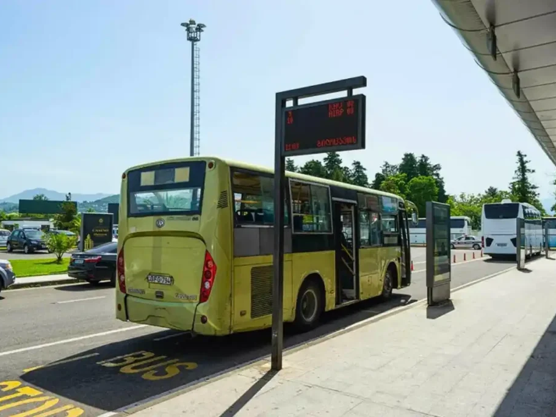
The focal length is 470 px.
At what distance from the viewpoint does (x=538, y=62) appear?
24.3 ft

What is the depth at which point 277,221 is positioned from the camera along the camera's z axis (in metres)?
6.18

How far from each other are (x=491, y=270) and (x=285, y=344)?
16.9m

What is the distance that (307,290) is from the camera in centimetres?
875

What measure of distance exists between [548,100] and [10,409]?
10251mm

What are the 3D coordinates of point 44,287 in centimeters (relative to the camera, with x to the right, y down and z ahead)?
(-758, 256, 1527)

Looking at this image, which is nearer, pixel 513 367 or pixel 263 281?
pixel 513 367

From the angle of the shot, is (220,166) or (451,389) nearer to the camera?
(451,389)

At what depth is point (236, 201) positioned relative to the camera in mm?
7097

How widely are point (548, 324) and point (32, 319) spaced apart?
10402 millimetres

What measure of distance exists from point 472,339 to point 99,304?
8.66 m

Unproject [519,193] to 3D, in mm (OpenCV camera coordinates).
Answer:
(39502, -2500, 75797)

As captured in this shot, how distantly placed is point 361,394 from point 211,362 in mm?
2561

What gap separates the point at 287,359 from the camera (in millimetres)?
6491

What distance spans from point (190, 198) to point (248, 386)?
2.96 m

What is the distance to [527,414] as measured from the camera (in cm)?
465

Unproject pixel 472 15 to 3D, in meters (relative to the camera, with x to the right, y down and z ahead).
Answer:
(2.46, -2.44, 5.87)

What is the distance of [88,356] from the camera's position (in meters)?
6.99

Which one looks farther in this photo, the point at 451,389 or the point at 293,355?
the point at 293,355

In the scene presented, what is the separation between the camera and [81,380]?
592 cm

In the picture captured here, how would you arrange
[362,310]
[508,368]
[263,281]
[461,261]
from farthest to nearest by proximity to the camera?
[461,261] → [362,310] → [263,281] → [508,368]

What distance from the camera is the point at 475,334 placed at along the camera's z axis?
26.8ft

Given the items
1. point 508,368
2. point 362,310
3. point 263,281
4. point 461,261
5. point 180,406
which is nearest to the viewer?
point 180,406
